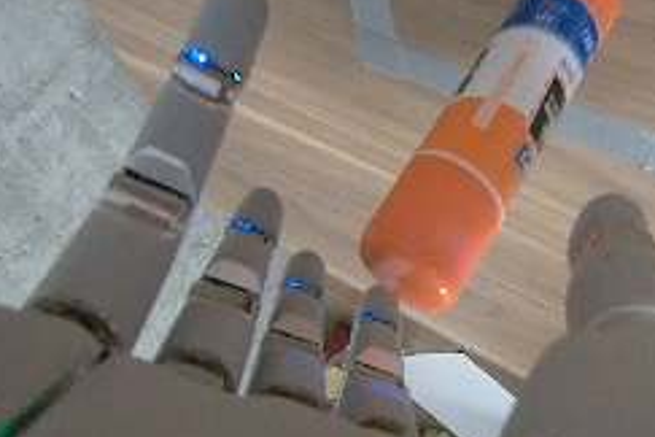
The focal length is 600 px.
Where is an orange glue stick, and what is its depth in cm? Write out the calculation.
Position in the image: (497, 125)
Edges: (451, 100), (537, 151)
Span in the image = sqrt((537 - 451)^2 + (151 - 100)^2) = 100 px
Physical span: about 2.3 cm
Depth = focal length * physical span / span in the image = 600 * 2.3 / 100 = 13.8 cm
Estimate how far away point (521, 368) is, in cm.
42.0
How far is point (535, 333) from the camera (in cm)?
36.7
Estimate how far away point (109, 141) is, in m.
0.428
